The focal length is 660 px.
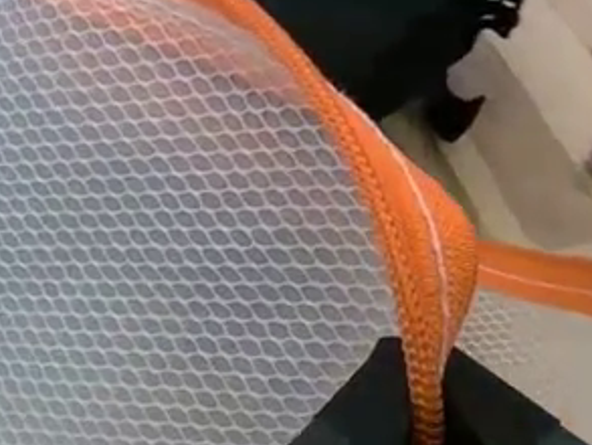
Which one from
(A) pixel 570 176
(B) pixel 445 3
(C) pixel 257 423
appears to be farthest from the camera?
(A) pixel 570 176

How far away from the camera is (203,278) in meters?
0.137

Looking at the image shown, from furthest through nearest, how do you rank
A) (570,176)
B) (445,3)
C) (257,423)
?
1. (570,176)
2. (445,3)
3. (257,423)

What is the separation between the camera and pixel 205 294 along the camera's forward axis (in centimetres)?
13.7

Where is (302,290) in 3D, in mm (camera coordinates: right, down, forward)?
(1, 14, 131)

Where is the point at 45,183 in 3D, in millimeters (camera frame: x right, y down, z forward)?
(-54, -8, 147)

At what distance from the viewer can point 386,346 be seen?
0.315 feet

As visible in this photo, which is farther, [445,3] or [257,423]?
[445,3]

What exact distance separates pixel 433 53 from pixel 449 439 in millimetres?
188

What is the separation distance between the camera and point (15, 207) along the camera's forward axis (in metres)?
0.149

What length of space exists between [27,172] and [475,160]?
23.4 centimetres

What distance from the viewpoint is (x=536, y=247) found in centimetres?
29.3

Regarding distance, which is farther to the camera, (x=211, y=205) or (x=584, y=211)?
(x=584, y=211)

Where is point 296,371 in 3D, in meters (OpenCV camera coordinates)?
(0.000, 0.030, 0.130)

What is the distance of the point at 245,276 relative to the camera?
13.5 centimetres

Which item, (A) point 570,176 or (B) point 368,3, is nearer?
(B) point 368,3

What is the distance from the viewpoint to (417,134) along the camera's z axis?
1.109ft

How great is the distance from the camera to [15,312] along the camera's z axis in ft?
0.483

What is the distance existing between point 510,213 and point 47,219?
222mm

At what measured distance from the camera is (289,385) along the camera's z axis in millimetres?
130
